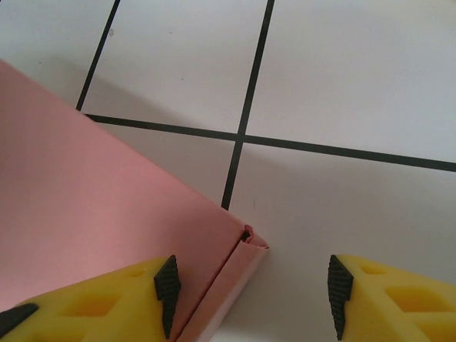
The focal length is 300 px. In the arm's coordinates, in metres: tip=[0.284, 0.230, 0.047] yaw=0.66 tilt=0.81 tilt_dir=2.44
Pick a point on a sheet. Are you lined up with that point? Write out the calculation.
Sheet: at (92, 204)
Spot straight below the gripper: (271, 269)
Gap right in the picture: about -0.069 m
Gap up in the picture: about 0.026 m
Picture right, in the arm's axes = (cos(yaw), sin(yaw)) = (cos(0.66), sin(0.66)) = (0.790, 0.613)
Picture up, in the arm's axes = (-sin(yaw), cos(yaw)) = (-0.613, 0.790)
Move = gap right * picture right + gap up * picture up = -0.069 * (0.790, 0.613) + 0.026 * (-0.613, 0.790) = (-0.070, -0.022) m
New position = tip + move = (0.284, 0.230) + (-0.070, -0.022) = (0.214, 0.208) m
Distance to move = sqrt((-0.070)^2 + (-0.022)^2) = 0.073 m
Lined up (within 0.02 m)? 0.073 >= 0.02, so no
